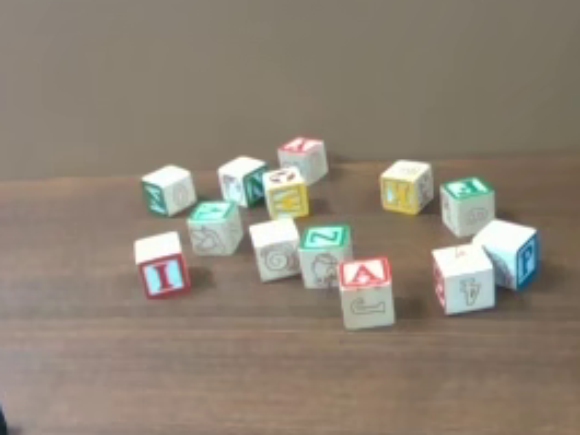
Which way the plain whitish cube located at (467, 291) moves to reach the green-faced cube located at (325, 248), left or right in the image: left.
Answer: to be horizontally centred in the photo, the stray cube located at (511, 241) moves left.
